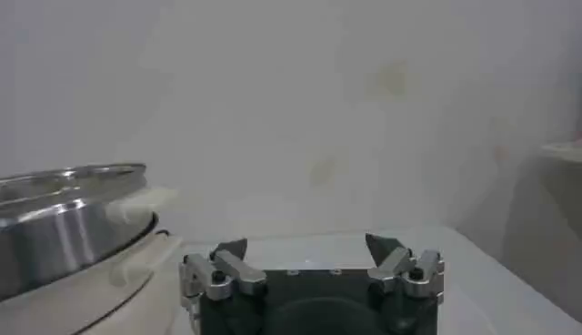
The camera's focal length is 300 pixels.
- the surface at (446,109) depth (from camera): 605 mm.
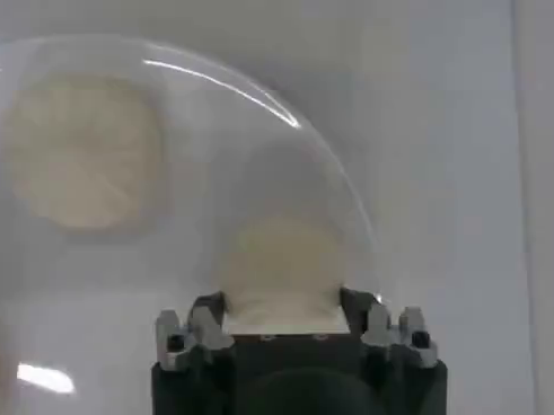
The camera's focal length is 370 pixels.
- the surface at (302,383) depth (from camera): 106 mm.
